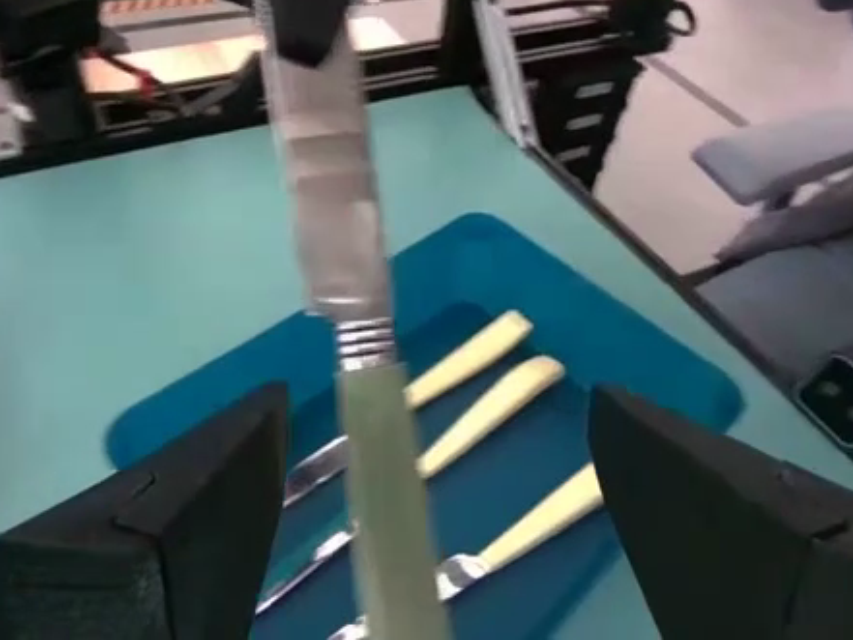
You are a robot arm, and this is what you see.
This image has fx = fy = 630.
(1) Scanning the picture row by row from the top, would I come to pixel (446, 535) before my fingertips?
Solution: No.
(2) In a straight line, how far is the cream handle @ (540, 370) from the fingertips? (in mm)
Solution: 270 mm.
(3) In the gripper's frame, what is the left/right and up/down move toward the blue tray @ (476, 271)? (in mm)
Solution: 48 mm right; 67 mm down.
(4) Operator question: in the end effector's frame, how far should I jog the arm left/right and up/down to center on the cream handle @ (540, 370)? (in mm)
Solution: 80 mm right; 109 mm down.
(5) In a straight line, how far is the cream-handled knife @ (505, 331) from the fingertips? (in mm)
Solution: 284 mm.
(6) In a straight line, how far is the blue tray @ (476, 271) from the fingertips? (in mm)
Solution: 302 mm.
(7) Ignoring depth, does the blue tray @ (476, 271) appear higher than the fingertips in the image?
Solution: Yes.
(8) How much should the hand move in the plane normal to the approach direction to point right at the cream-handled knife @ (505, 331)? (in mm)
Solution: 63 mm right; 96 mm down.
